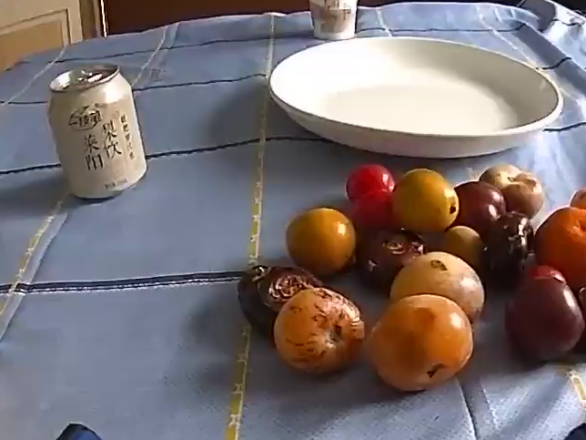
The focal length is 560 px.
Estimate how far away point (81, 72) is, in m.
0.370
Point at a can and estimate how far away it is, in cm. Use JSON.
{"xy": [94, 117], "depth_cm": 35.1}
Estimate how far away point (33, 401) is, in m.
0.246
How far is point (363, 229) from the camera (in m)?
0.334
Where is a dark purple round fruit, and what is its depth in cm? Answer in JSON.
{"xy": [544, 318], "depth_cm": 24.4}
